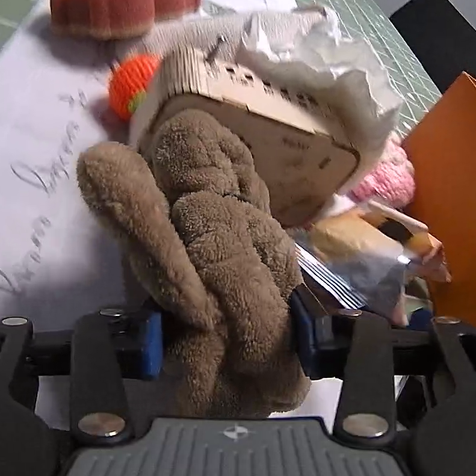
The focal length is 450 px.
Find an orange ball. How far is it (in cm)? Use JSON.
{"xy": [130, 77], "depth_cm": 25.1}
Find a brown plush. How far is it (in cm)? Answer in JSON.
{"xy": [204, 245], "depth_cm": 13.5}
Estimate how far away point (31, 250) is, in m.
0.18
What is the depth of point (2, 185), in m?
0.20
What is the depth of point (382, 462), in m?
0.05
